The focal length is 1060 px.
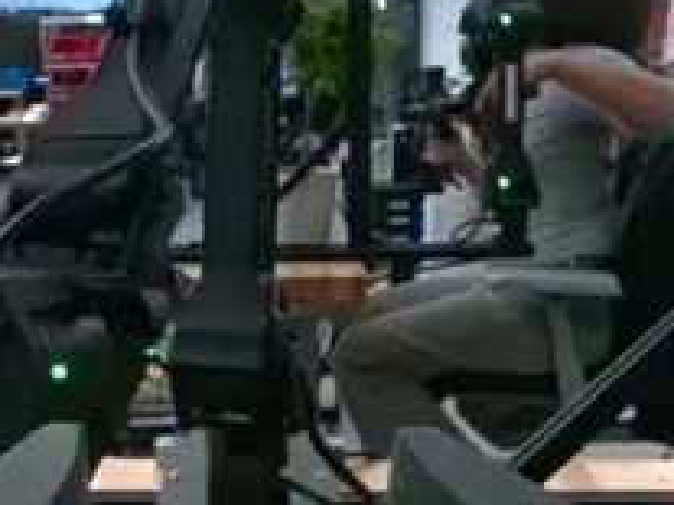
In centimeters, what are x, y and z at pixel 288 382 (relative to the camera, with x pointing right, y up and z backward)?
(-3.3, -8.4, -68.1)

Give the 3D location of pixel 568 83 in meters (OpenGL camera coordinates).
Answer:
(0.335, 0.251, -1.661)

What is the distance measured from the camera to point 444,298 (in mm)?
1651

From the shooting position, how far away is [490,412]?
1686 millimetres

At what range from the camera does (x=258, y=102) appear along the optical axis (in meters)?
0.63

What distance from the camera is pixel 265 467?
0.69 m

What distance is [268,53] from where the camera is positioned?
62.7 cm

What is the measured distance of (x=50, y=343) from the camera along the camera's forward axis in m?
0.48

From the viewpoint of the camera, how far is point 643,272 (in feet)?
5.58

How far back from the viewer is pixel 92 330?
499 millimetres

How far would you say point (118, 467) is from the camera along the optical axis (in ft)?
2.69

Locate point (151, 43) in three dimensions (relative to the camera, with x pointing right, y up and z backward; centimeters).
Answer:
(-10.4, 11.6, -58.3)
